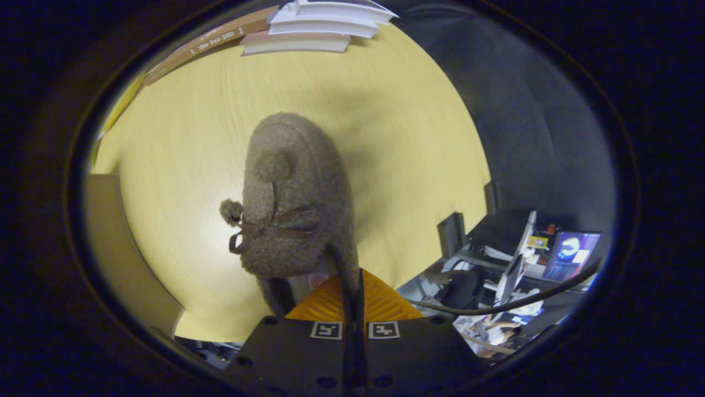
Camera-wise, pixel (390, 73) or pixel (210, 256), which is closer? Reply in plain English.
When pixel (390, 73) and pixel (210, 256) are compared by distance to the camera, the closer is pixel (210, 256).
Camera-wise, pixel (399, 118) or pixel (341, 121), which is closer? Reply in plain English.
When pixel (399, 118) and pixel (341, 121) are compared by distance to the camera, the closer is pixel (341, 121).
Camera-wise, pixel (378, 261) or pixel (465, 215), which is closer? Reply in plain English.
When pixel (378, 261) and pixel (465, 215) are compared by distance to the camera, the closer is pixel (378, 261).
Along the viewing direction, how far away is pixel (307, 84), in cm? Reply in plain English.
Pixel (307, 84) has a depth from the camera of 17.5 centimeters.
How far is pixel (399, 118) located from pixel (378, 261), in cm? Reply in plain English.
The estimated distance from pixel (378, 261) to pixel (399, 118) is 23.2 centimeters.
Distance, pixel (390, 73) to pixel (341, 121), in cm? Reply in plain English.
The 3D distance between pixel (390, 73) and pixel (341, 121) comes to 15.4 centimeters.
